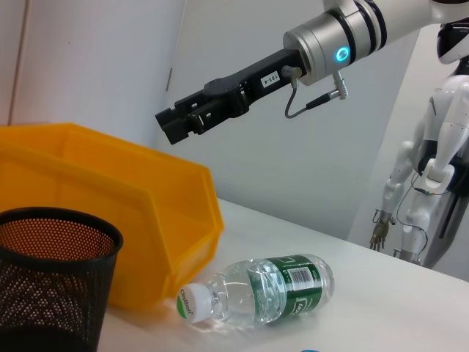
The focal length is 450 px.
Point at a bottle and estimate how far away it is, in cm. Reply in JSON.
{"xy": [256, 291], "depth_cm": 41.0}
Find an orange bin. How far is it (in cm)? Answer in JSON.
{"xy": [100, 174], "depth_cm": 37.2}
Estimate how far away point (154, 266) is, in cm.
36.7
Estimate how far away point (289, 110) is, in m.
0.813
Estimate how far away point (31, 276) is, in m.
0.254
